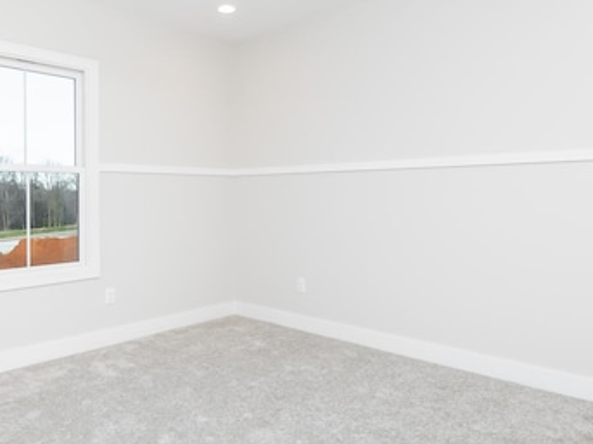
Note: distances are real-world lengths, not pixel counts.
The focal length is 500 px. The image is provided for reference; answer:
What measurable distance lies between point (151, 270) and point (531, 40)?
3125mm

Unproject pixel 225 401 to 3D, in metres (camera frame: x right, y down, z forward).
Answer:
(-0.40, 0.99, 2.75)

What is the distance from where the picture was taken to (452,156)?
3.43m

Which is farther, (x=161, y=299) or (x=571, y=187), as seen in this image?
(x=161, y=299)

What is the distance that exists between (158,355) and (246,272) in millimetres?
1371

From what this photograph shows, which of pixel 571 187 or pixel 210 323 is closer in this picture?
pixel 571 187

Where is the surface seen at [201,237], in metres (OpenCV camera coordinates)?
(-0.88, 0.14, 4.42)

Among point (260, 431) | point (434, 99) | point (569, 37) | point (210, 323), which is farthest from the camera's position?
point (210, 323)

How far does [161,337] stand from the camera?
3894 millimetres

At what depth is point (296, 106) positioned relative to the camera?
4.24 meters

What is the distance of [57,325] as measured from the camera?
3396 mm

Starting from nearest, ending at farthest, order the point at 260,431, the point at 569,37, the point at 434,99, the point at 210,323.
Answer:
1. the point at 260,431
2. the point at 569,37
3. the point at 434,99
4. the point at 210,323

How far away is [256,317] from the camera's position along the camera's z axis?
457cm

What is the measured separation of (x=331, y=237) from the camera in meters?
4.06

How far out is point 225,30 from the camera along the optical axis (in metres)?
4.26

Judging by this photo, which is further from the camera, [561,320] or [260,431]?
[561,320]

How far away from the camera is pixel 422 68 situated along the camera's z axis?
139 inches

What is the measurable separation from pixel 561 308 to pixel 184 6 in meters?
3.24

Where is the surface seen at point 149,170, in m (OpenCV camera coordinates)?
(-1.22, -0.43, 3.95)

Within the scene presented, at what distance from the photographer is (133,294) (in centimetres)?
388

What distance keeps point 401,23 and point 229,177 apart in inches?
80.3

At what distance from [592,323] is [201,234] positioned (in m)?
2.91

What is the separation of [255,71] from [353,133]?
1.26 metres
